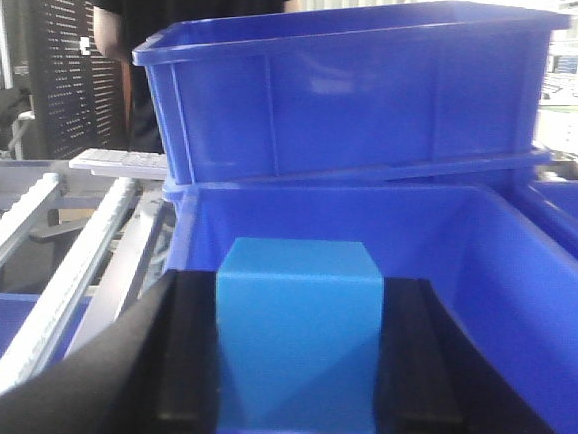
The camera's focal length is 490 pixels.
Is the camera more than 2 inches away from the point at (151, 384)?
yes

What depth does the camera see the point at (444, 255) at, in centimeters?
approx. 61.0 centimeters

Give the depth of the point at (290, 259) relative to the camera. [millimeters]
approx. 117 millimeters

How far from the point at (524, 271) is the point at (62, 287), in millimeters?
approx. 556 millimeters

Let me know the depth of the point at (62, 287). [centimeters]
approx. 65.2 centimeters

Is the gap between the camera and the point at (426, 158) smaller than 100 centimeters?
yes

